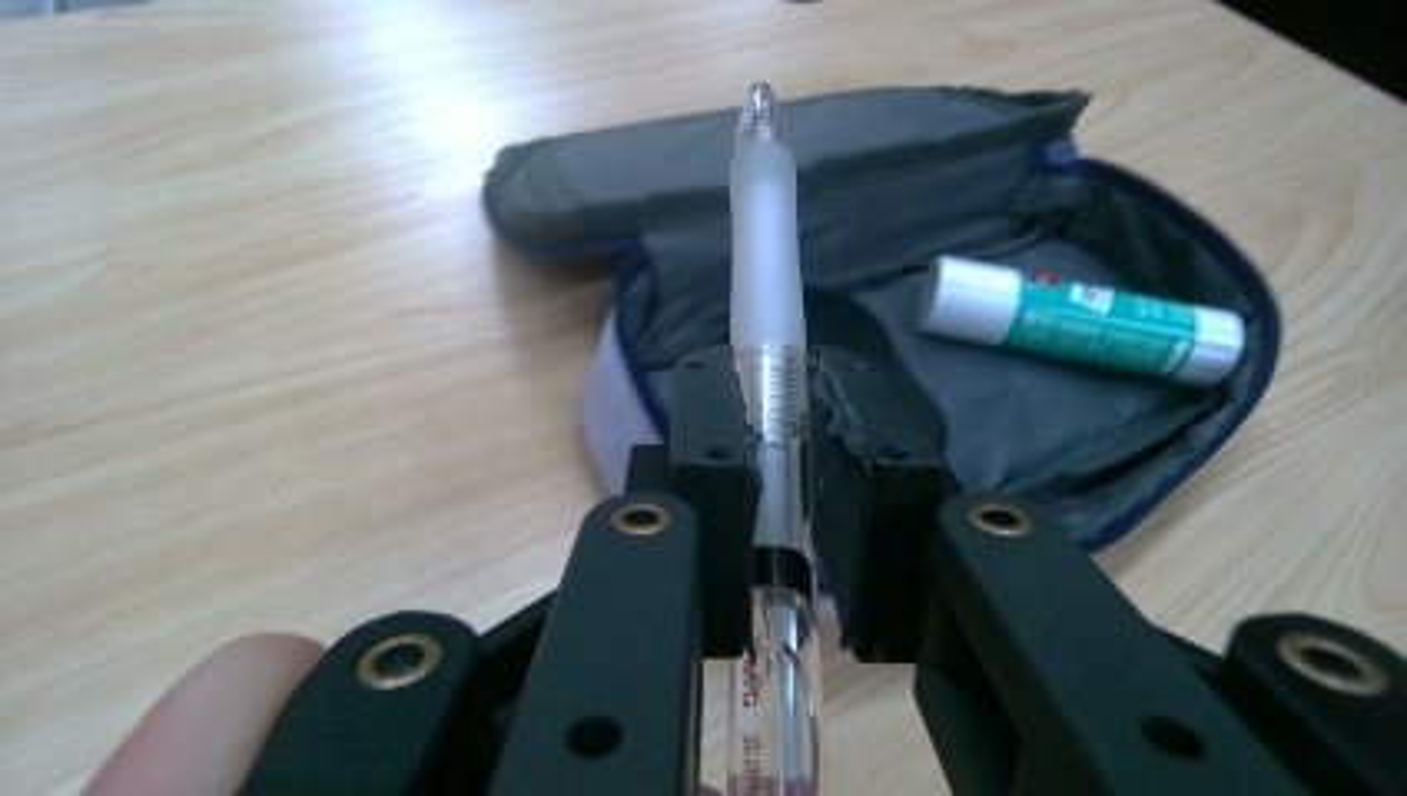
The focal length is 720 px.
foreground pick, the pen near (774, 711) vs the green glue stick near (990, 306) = pen
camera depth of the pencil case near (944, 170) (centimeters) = 24.8
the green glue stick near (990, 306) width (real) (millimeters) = 23
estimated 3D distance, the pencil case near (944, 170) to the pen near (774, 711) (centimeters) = 21.3
